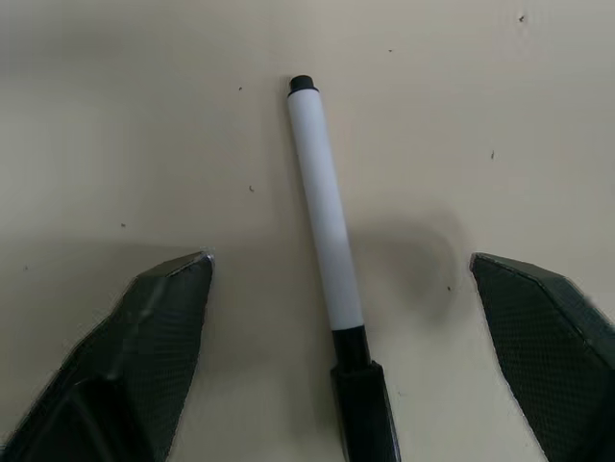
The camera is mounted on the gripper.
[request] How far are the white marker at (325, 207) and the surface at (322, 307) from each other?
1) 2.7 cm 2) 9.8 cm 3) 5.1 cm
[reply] 1
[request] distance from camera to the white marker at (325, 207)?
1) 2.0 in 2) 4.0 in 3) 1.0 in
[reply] 2
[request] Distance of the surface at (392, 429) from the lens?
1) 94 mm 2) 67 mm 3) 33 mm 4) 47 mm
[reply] 1
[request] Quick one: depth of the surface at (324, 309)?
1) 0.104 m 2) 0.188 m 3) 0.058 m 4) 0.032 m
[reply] 1
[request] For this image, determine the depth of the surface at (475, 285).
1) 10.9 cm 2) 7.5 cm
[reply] 1
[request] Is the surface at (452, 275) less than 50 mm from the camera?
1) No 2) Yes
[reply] 1
